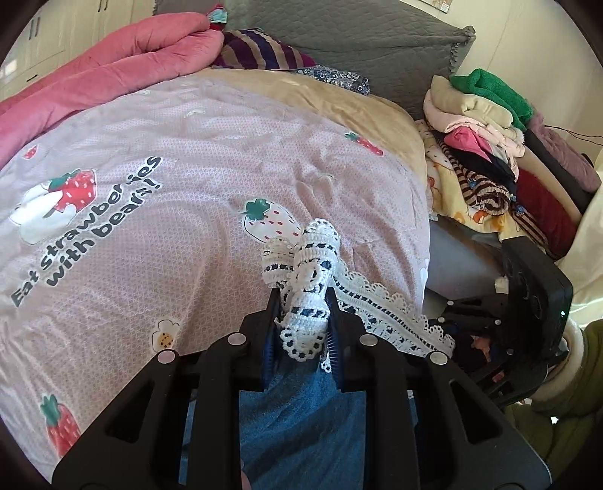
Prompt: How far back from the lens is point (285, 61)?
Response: about 29.6 in

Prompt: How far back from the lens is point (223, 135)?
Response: about 12.0 in

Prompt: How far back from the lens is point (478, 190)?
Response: about 20.7 in

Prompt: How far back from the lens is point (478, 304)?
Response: about 7.1 in

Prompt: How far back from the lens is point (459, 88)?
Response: about 24.6 in

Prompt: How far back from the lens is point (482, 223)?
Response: about 22.6 in

